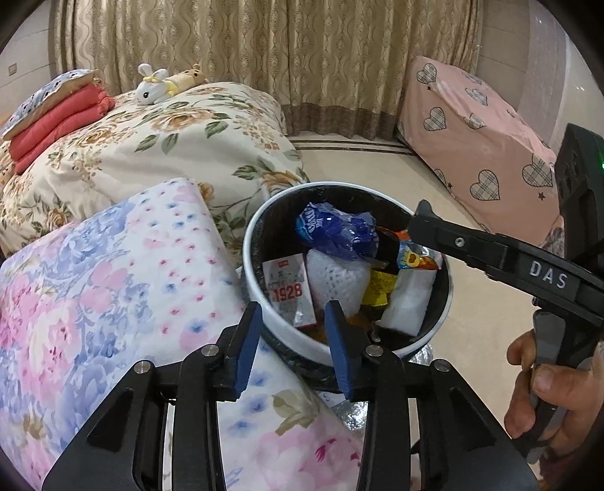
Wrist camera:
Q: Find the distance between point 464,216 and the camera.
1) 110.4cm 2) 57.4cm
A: 1) 110.4cm
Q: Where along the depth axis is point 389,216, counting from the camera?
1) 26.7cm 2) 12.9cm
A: 1) 26.7cm
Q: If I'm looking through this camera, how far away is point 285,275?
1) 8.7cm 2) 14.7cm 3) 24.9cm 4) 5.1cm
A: 3) 24.9cm
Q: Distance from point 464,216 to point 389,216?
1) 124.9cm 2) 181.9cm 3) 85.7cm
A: 1) 124.9cm
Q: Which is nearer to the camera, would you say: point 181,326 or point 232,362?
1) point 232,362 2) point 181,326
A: 1) point 232,362
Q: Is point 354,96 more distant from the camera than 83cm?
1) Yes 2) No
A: 1) Yes
